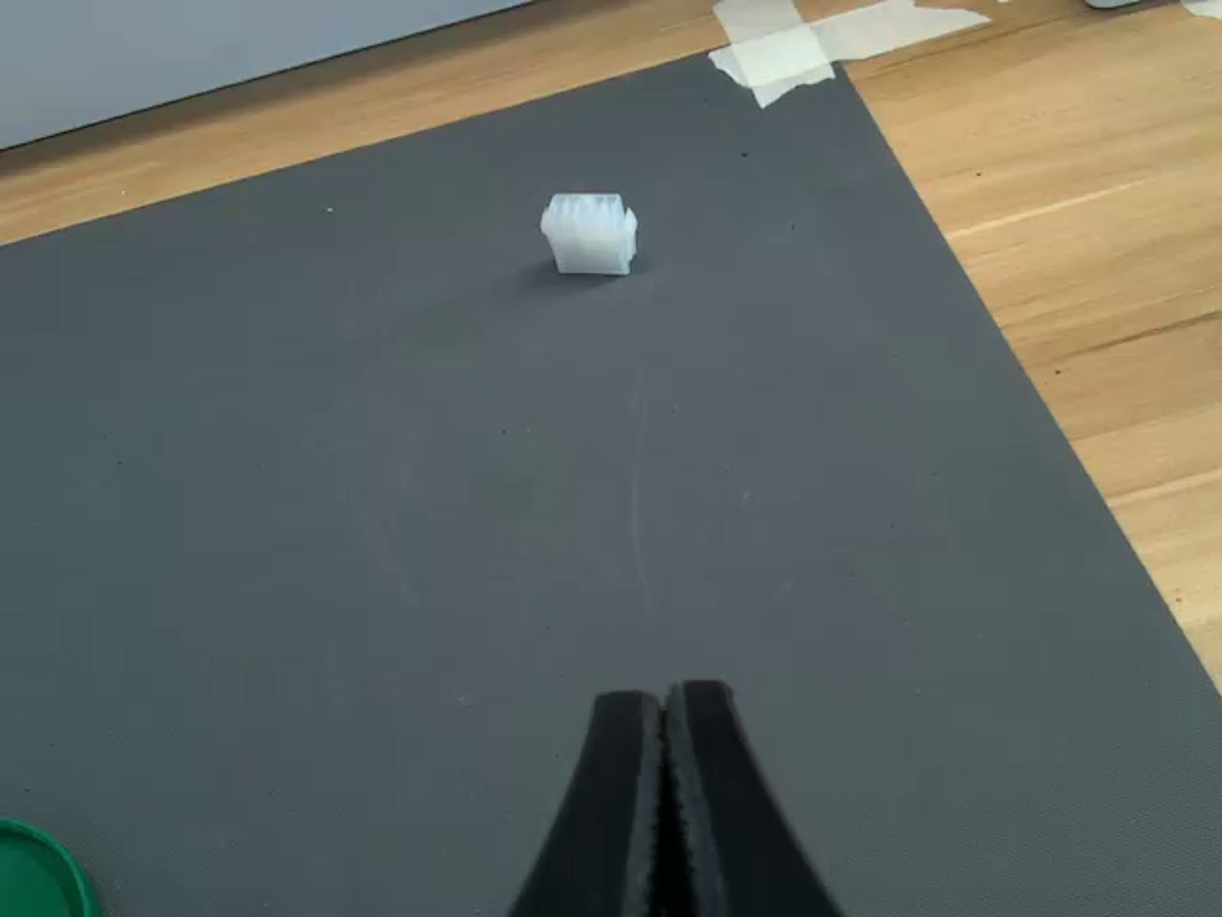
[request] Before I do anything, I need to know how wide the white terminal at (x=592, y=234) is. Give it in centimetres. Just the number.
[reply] 3.1
